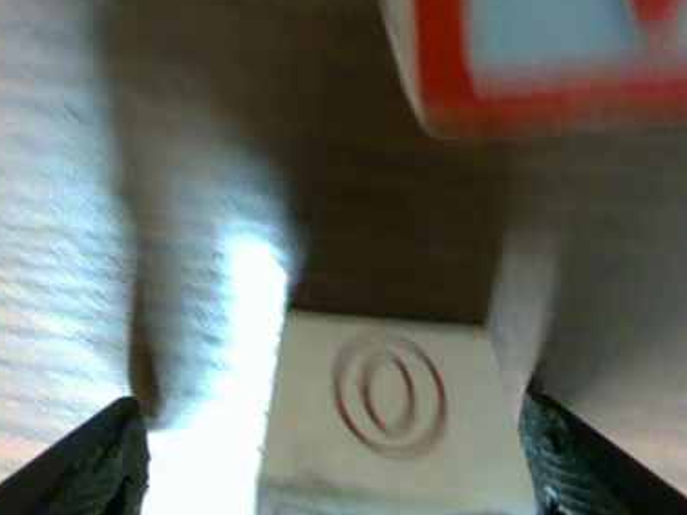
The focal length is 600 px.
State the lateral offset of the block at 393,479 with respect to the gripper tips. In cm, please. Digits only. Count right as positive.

0.8

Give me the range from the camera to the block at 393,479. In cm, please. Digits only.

6.6

